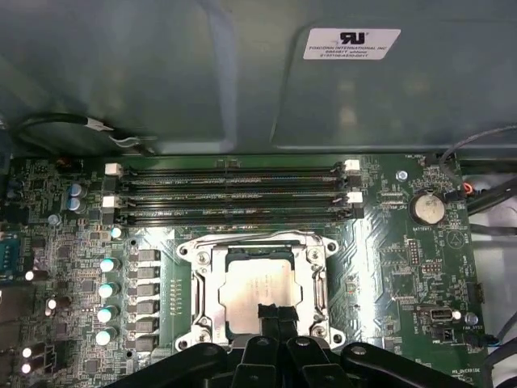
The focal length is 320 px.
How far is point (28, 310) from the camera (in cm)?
19.2
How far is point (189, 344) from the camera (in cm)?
19.1
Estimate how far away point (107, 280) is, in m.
0.199
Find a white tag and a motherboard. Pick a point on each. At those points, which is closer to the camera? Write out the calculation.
White tag: at (327, 44), depth ~ 11.1 cm
Motherboard: at (99, 305), depth ~ 19.6 cm
Comparison: 11.1 < 19.6
Closer: white tag
